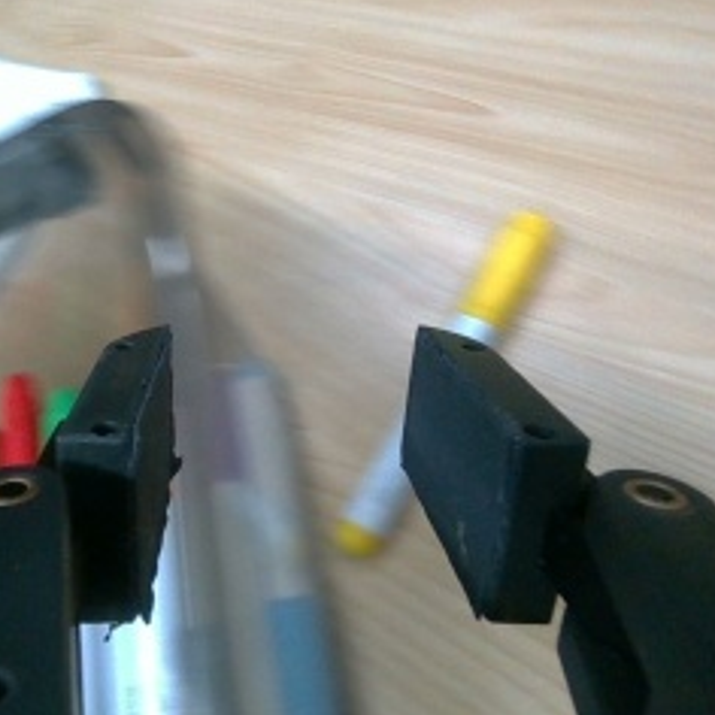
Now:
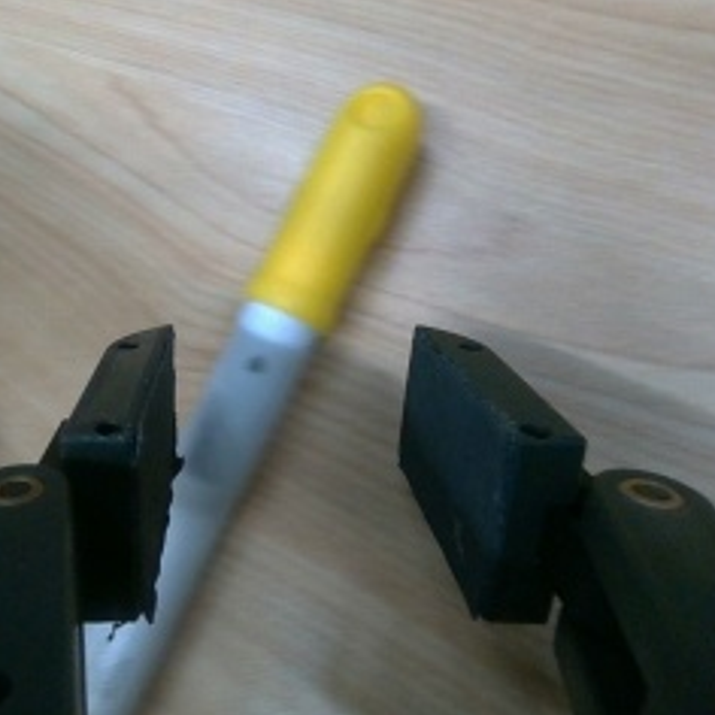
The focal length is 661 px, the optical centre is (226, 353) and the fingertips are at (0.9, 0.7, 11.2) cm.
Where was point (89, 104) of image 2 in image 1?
[350, 215]
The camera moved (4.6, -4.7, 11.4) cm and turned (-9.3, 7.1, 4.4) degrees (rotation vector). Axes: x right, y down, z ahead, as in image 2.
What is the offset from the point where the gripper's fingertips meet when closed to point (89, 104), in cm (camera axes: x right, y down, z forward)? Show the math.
Match in image 1: (350, 215)
Lens distortion: small
With the camera's turn undone = (350, 215) rotated by (9.3, -7.1, -4.4) degrees = (255, 95)
Disparity in x = 255 - 89 = 166 px
Pixels from centre = 255 - 226 = 29 px
Depth = (focal length * move right - pixels from centre * move ahead) / disparity = (661 * 4.6 - 29 * 11.4) / 166 = (3040.6 - 330.6) / 166 = 2710 / 166 = 16.3 cm
Right of the camera = (x - centre x) * depth / focal length = (89 - 226) * 16.3 / 661 = -3.4 cm
Down from the camera = (y - centre y) * depth / focal length = (104 - 353) * 16.3 / 661 = -6.1 cm
From the fingertips = (right, down, depth) - fingertips = (-3.4, -6.1, 16.3) - (0.9, 0.7, 11.2) = (-4.3, -6.8, 5.1) cm
Would closing now pinch that exact spot? no
